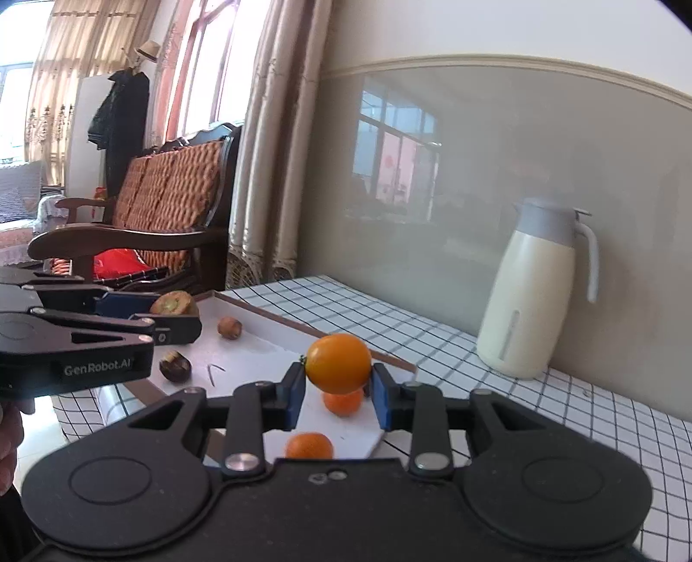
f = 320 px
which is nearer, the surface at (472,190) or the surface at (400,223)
surface at (472,190)
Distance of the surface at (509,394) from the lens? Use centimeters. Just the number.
40.6
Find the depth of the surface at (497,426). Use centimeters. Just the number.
6.8
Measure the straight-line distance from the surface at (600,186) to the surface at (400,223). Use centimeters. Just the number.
43.1
